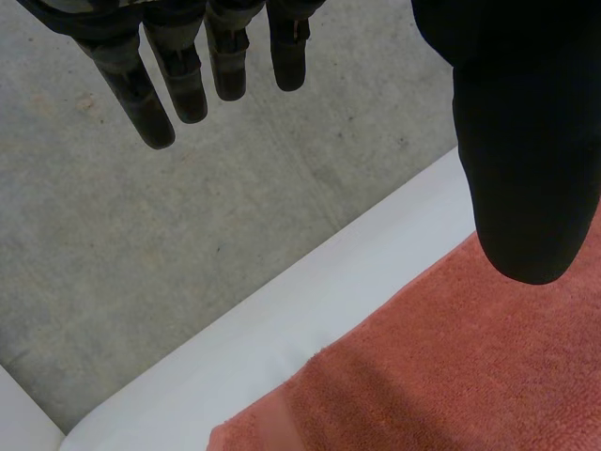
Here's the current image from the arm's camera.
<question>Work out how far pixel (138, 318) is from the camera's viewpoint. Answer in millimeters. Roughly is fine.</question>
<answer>608</answer>
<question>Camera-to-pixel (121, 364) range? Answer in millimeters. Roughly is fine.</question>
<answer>603</answer>
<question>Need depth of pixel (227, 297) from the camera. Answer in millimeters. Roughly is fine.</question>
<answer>651</answer>
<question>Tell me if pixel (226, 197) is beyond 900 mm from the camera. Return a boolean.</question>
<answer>false</answer>
